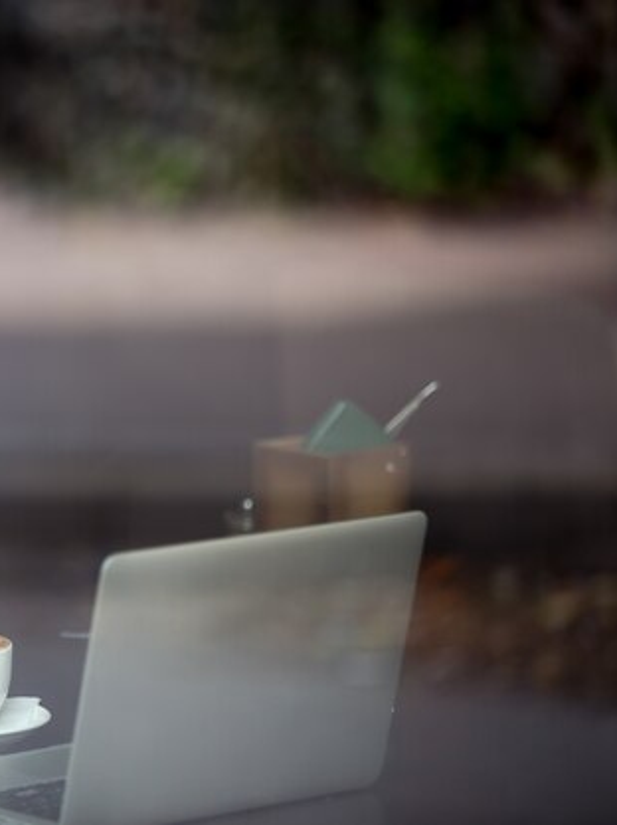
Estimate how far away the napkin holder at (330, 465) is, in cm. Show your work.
Edge pixels: (250, 465), (410, 465)
True span ≈ 15.4 cm
Span in the image = 410 - 250 = 160 px
Focal length ≈ 3510 px
Distance = focal length × true span / span in the image = 3510 × 15.4 / 160 = 337.8 cm
